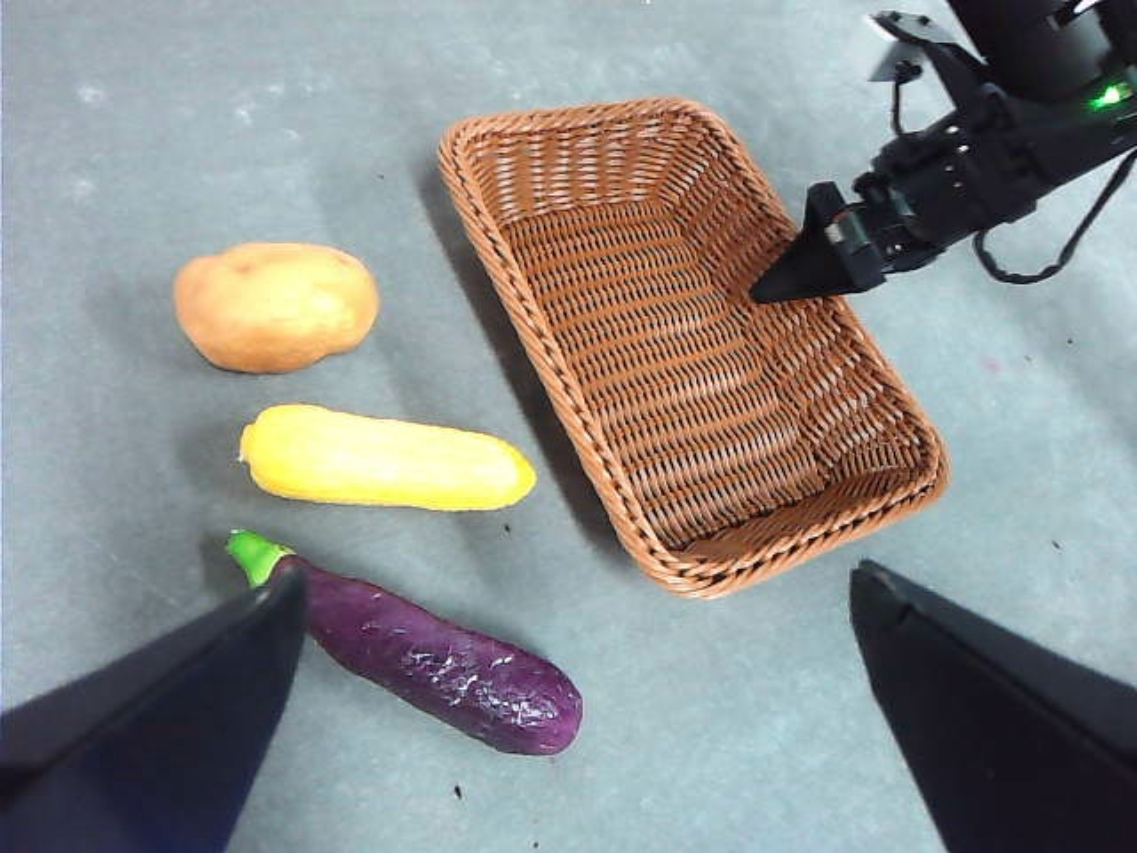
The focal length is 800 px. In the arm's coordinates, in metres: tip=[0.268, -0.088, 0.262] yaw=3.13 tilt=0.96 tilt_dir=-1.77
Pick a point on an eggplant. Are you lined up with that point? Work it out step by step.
Eggplant: at (429, 649)
Going straight down, the gripper lands at: (433, 816)
Error right in the picture ≈ -0.012 m
Error up in the picture ≈ 0.056 m
Picture right, in the arm's axes = (cos(yaw), sin(yaw)) = (cos(3.13), sin(3.13)) = (-1.000, 0.012)
Picture up, in the arm's axes = (-sin(yaw), cos(yaw)) = (-0.012, -1.000)
Move = error right × picture right + error up × picture up = -0.012 × (-1.000, 0.012) + 0.056 × (-0.012, -1.000) = (0.011, -0.056) m
Target = tip + move = (0.268, -0.088) + (0.011, -0.056) = (0.279, -0.144) m
Length of the move = √(0.011² + (-0.056)²) = 0.057 m
Lined up (within 0.02 m)? 0.057 ≥ 0.02, so no
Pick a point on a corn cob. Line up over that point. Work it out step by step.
Corn cob: at (386, 459)
Going straight down, the gripper lands at: (433, 816)
Error right in the picture ≈ -0.040 m
Error up in the picture ≈ 0.141 m
Picture right, in the arm's axes = (cos(yaw), sin(yaw)) = (cos(3.13), sin(3.13)) = (-1.000, 0.012)
Picture up, in the arm's axes = (-sin(yaw), cos(yaw)) = (-0.012, -1.000)
Move = error right × picture right + error up × picture up = -0.040 × (-1.000, 0.012) + 0.141 × (-0.012, -1.000) = (0.038, -0.141) m
Target = tip + move = (0.268, -0.088) + (0.038, -0.141) = (0.306, -0.229) m
Length of the move = √(0.038² + (-0.141)²) = 0.146 m
Lined up before the move (within 0.02 m)? 0.146 ≥ 0.02, so no
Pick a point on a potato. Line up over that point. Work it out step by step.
Potato: at (276, 308)
Going straight down, the gripper lands at: (433, 816)
Error right in the picture ≈ -0.098 m
Error up in the picture ≈ 0.204 m
Picture right, in the arm's axes = (cos(yaw), sin(yaw)) = (cos(3.13), sin(3.13)) = (-1.000, 0.012)
Picture up, in the arm's axes = (-sin(yaw), cos(yaw)) = (-0.012, -1.000)
Move = error right × picture right + error up × picture up = -0.098 × (-1.000, 0.012) + 0.204 × (-0.012, -1.000) = (0.096, -0.205) m
Target = tip + move = (0.268, -0.088) + (0.096, -0.205) = (0.364, -0.293) m
Length of the move = √(0.096² + (-0.205)²) = 0.226 m
Lined up before the move (within 0.02 m)? 0.226 ≥ 0.02, so no
